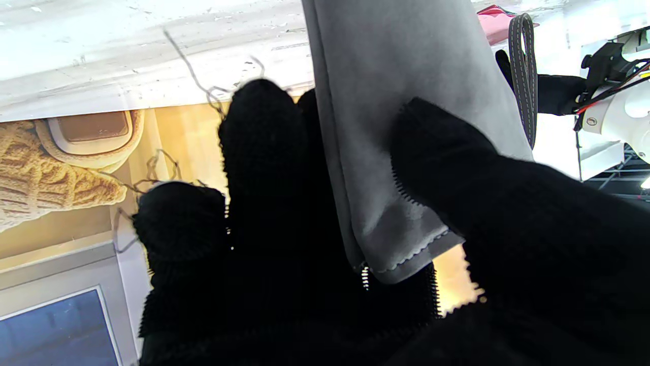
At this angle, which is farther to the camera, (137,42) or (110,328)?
(110,328)

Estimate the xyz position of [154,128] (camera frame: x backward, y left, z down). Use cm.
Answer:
(-47.4, 29.0, -9.3)

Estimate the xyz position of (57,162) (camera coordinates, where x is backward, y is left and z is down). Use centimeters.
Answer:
(-40.4, 39.2, -2.9)

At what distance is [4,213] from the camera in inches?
14.33

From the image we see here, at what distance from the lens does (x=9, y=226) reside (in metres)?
0.364

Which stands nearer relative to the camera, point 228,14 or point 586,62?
point 228,14

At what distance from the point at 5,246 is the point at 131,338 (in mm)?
208

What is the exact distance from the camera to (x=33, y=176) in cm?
38.7

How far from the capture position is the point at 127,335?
1.359ft

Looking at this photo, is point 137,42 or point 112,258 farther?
point 112,258

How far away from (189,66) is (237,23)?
0.373 feet

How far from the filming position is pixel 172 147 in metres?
0.481

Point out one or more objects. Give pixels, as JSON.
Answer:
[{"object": "grey pouch", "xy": [379, 74]}]

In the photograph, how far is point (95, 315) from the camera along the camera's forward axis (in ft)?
1.304

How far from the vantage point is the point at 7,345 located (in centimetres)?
34.9

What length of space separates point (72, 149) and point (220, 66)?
277 mm

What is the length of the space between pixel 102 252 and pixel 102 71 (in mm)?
266

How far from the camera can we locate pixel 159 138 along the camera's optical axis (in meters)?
0.474
